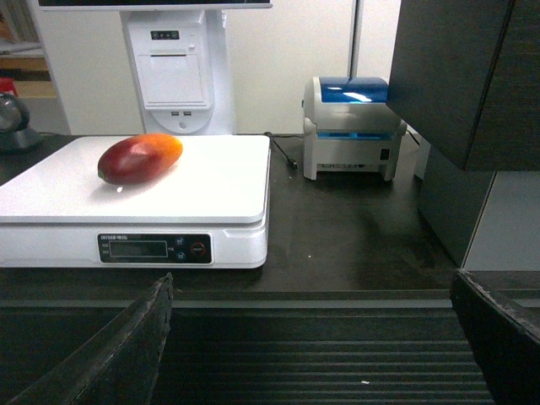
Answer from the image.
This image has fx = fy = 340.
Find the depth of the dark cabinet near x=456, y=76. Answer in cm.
32.1

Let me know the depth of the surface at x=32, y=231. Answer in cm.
38.6

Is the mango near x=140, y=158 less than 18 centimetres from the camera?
no

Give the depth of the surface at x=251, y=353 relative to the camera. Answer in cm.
44.8

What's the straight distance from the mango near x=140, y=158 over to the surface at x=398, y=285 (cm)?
35.3

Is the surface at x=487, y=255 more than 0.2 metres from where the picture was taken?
yes

